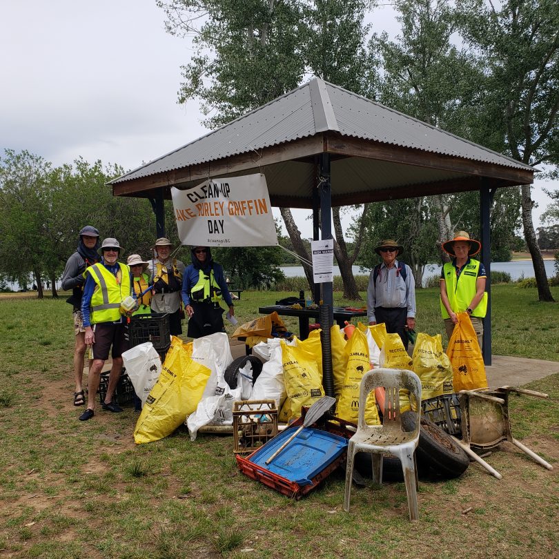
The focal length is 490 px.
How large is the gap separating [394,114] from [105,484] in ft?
20.1

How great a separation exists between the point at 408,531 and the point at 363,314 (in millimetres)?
4334

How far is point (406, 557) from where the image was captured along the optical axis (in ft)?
8.96

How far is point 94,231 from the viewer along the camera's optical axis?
18.1ft

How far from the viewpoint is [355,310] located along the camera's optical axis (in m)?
7.16

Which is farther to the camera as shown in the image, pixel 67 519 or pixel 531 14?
pixel 531 14

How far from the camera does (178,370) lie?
15.6ft

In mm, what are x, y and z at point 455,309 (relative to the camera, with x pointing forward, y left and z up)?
(5758, -2083, -355)

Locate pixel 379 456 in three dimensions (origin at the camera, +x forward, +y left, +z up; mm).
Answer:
(3621, -746, -1315)

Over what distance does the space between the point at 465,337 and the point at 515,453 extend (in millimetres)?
1230

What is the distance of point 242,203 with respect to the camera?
18.5ft

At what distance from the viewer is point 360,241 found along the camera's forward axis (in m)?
21.8

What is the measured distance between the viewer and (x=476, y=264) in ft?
18.5

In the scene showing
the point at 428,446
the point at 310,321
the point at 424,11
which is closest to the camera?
the point at 428,446

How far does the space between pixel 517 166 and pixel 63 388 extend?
7.25m

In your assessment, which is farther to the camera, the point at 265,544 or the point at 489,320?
the point at 489,320

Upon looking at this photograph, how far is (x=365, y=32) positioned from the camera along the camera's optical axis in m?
17.8

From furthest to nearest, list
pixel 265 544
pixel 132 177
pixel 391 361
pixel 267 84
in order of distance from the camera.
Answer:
pixel 267 84
pixel 132 177
pixel 391 361
pixel 265 544

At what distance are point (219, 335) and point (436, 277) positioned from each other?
31270mm

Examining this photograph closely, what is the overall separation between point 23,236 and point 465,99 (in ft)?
82.8

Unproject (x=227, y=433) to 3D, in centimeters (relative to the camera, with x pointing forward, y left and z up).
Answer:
(477, 51, -150)

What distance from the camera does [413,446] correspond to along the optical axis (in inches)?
124

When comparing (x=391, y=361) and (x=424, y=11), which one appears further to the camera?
(x=424, y=11)
